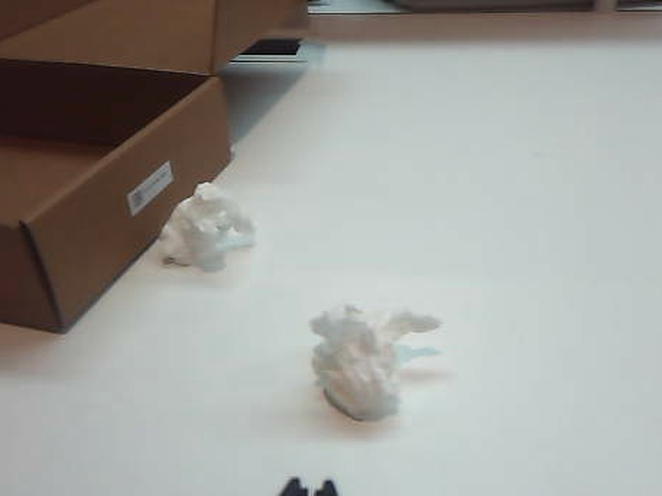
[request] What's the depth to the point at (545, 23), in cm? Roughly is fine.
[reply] 68 centimetres
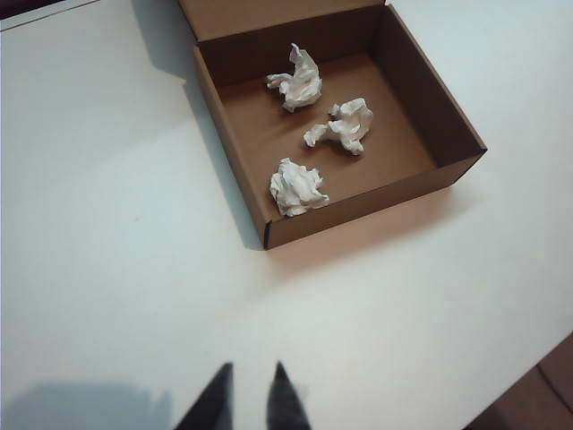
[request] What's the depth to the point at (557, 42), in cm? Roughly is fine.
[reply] 50 centimetres
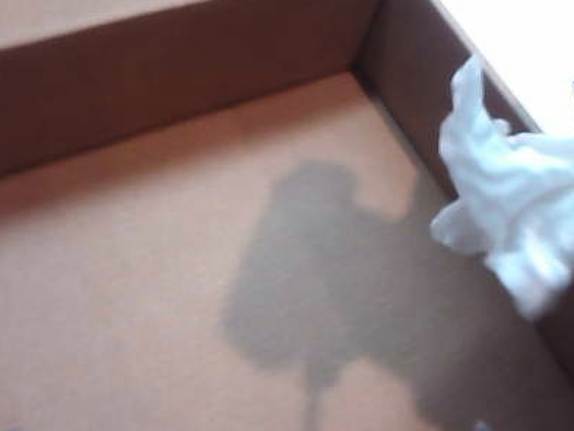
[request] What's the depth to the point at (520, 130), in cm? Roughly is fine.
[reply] 22 centimetres
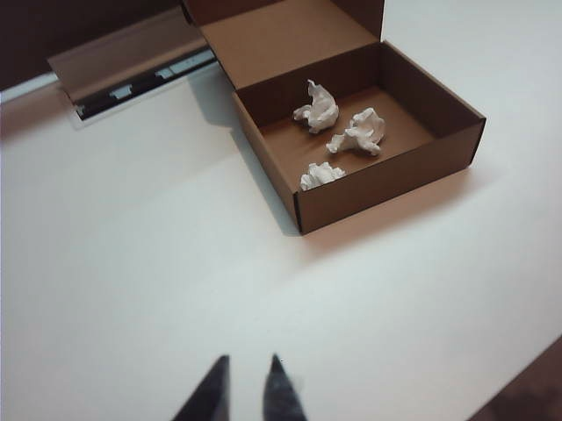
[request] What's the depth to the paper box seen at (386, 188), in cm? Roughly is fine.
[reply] 40 centimetres
